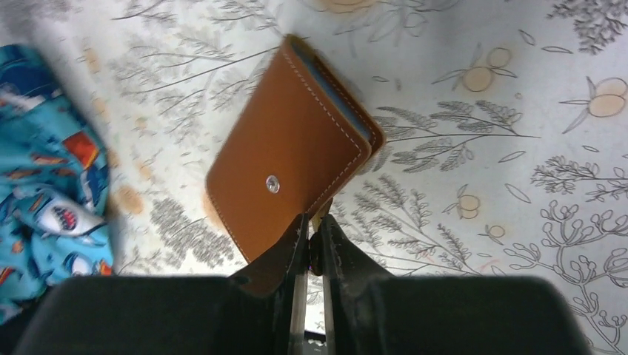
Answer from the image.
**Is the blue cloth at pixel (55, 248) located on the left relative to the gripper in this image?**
Yes

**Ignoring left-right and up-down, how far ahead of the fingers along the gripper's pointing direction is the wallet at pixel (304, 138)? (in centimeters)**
2.2 cm

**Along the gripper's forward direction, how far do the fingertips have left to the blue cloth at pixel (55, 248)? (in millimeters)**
68 mm

